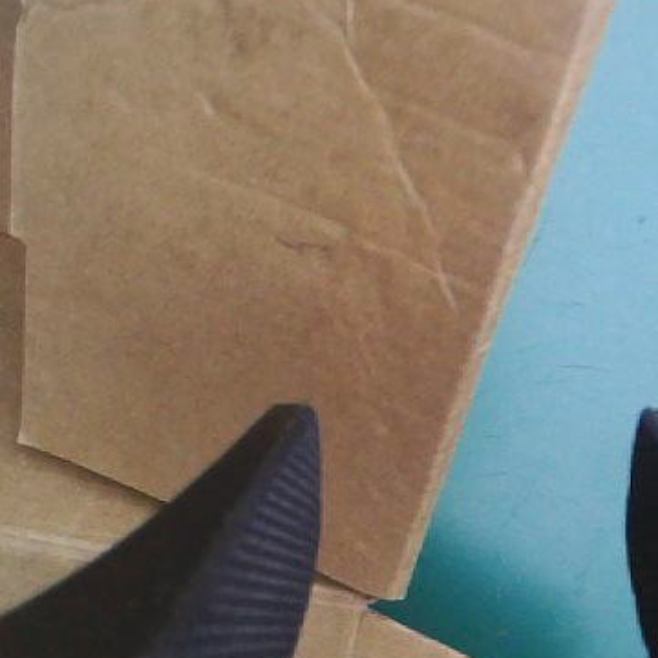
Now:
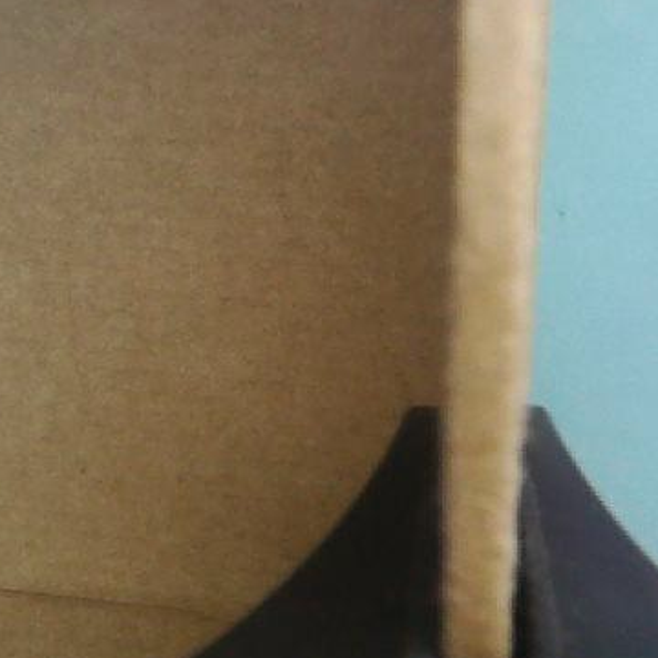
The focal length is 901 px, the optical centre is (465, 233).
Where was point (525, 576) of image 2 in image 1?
on the gripper
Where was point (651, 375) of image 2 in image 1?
out of view
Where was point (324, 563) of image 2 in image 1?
on the gripper
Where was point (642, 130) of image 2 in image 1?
out of view
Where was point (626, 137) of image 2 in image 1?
out of view
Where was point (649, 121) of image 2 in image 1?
out of view
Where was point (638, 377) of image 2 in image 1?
out of view
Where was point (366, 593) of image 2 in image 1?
on the gripper
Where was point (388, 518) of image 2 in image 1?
on the gripper
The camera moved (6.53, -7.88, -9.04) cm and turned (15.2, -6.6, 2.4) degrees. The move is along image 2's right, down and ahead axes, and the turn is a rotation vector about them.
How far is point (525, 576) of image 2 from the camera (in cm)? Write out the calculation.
In image 1: it moves with the camera, so can't triangulate
Depth ≈ 8.2 cm
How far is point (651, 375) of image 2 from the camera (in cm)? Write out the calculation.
In image 1: out of view, so can't triangulate
Depth ≈ 41.1 cm
